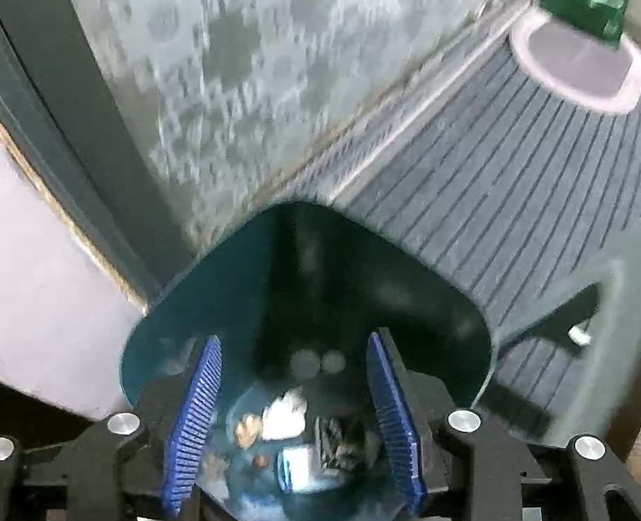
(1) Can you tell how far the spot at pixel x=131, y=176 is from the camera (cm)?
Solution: 33.3 cm
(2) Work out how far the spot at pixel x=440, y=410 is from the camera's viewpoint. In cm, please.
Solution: 8.9 cm
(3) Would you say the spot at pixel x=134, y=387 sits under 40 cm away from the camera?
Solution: Yep
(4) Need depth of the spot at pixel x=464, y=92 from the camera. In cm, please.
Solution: 82.7 cm
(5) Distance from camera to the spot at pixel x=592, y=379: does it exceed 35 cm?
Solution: Nope
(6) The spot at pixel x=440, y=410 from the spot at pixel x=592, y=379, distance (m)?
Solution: 0.139 m
